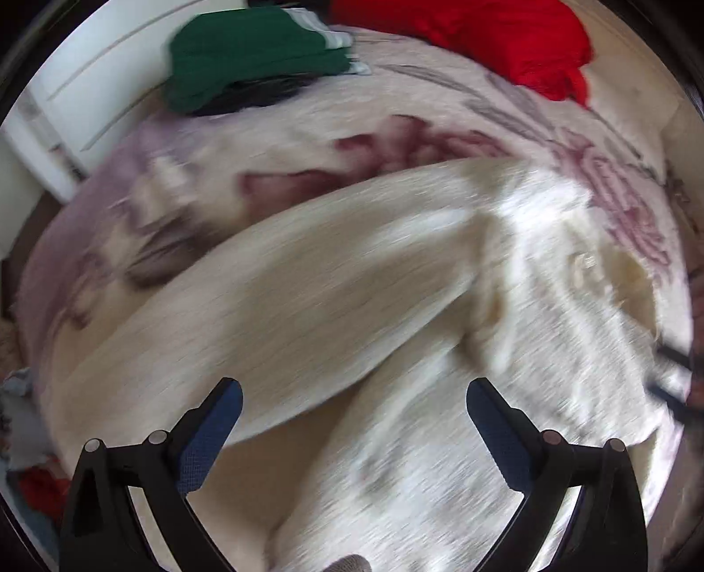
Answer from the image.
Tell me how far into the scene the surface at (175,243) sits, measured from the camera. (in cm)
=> 27.6
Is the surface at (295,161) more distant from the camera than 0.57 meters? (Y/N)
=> N.
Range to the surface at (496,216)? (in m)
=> 0.224
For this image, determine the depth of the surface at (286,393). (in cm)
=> 16.4
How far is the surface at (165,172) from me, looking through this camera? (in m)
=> 0.318
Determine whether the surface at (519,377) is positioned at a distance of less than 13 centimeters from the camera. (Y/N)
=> N.
